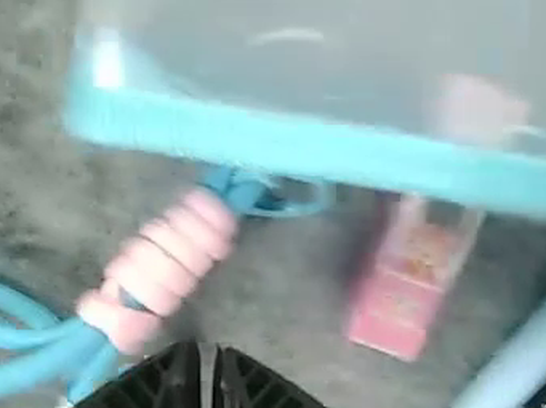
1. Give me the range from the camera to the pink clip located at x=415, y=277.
0.152 m
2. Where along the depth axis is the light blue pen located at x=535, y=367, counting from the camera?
0.168 m
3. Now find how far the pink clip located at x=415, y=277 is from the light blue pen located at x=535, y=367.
0.041 m
